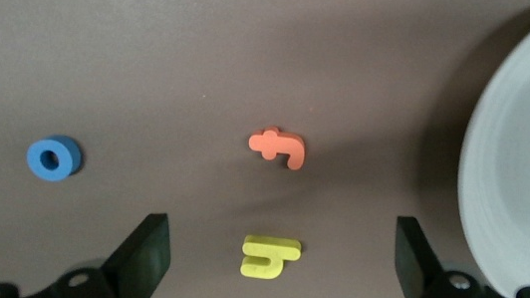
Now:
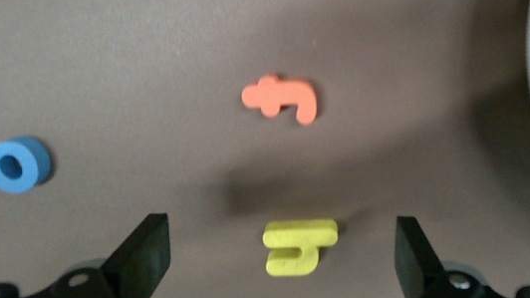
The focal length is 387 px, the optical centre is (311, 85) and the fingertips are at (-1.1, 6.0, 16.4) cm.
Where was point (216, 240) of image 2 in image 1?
[205, 243]
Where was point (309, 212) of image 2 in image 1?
[281, 232]
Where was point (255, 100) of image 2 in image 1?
[258, 146]
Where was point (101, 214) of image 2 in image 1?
[115, 208]
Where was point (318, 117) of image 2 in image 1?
[303, 165]
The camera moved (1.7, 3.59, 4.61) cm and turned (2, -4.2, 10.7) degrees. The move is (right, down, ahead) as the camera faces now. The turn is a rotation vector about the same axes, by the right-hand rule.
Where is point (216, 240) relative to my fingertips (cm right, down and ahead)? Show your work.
Match in image 1: (205, 243)
Lens distortion: small
With the camera's turn undone = (205, 243) rotated by (-2, 4.2, -10.7) degrees = (266, 271)
Parallax in x = 266 − 216 = 50 px
Pixels from centre = 266 − 311 = -45 px
Depth = (focal length × move right − pixels from centre × move ahead) / parallax = (387 × 1.7 − (-45) × 4.61) / 50 = (657.9 − (-207.45)) / 50 = 865.35 / 50 = 17.3 cm
Right of the camera = (x − centre x) × depth / focal length = (216 − 311) × 17.3 / 387 = -4.2 cm
Down from the camera = (y − centre y) × depth / focal length = (240 − 85) × 17.3 / 387 = 6.9 cm
From the fingertips = (right, down, depth) − fingertips = (-4.2, 6.9, 17.3) − (-1.1, 6.0, 16.4) = (-3.1, 0.9, 0.9) cm
Between the fingers? maybe
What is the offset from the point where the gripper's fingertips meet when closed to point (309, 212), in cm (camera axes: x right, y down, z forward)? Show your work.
Match in image 1: (281, 232)
Lens distortion: small
With the camera's turn undone = (281, 232) rotated by (-2, 4.2, -10.7) degrees = (338, 248)
Parallax in y = 248 − 212 = 36 px
Pixels from centre = 248 − 85 = 163 px
Depth = (focal length × move down − pixels from centre × move ahead) / parallax = (387 × 3.59 − 163 × 4.61) / 36 = (1389.33 − 751.43) / 36 = 637.9 / 36 = 17.7 cm
Right of the camera = (x − centre x) × depth / focal length = (309 − 311) × 17.7 / 387 = -0.1 cm
Down from the camera = (y − centre y) × depth / focal length = (212 − 85) × 17.7 / 387 = 5.8 cm
From the fingertips = (right, down, depth) − fingertips = (-0.1, 5.8, 17.7) − (-1.1, 6.0, 16.4) = (1.0, -0.2, 1.3) cm
Between the fingers? maybe
